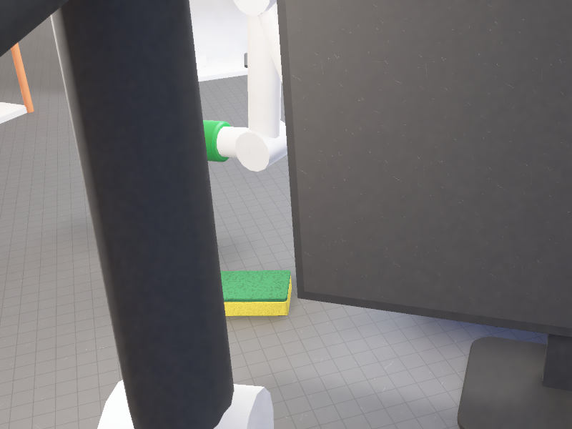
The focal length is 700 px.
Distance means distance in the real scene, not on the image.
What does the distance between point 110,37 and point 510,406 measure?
588 mm

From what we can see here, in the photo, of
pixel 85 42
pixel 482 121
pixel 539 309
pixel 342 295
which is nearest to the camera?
pixel 85 42

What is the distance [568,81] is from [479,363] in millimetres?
352

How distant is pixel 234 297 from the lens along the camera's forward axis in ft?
3.06

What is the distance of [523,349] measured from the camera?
82.6cm

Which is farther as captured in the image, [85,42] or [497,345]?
[497,345]

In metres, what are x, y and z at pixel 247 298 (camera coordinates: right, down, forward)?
(-0.051, 0.111, 0.928)

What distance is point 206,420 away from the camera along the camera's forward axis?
46.9 centimetres

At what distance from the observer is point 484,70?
62.9cm

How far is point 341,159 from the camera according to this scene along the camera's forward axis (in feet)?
2.35

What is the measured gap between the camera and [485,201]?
684 mm

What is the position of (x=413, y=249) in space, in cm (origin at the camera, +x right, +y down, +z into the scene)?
(13.4, 3.6, 73.5)

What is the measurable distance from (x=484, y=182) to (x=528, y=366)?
0.25m

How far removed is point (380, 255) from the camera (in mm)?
752

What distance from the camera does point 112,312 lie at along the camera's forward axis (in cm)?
44.0

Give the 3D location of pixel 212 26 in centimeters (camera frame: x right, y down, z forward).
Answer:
(-22.1, -56.5, 211.3)

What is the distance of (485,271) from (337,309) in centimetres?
27.1

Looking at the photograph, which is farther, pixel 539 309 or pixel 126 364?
pixel 539 309

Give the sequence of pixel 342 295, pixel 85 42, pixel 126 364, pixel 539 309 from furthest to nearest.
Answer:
pixel 342 295, pixel 539 309, pixel 126 364, pixel 85 42

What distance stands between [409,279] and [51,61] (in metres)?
1.90

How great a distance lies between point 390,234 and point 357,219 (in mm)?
38

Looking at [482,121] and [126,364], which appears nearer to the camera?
[126,364]

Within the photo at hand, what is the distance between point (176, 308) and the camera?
42.5 cm
